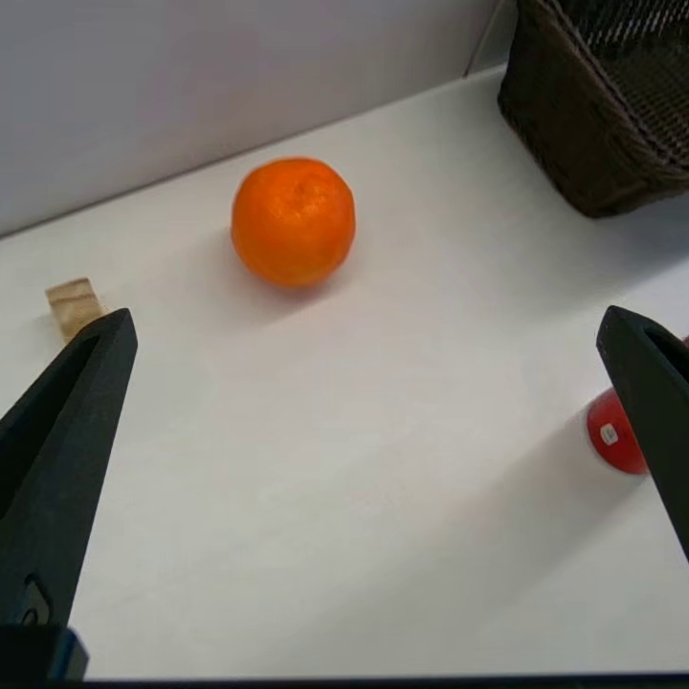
**Is the breadth of the orange at (293, 221) smaller than 100 mm? (Y/N)**
Y

**How far back from the lens is the orange at (293, 221), in mm?**
344 mm

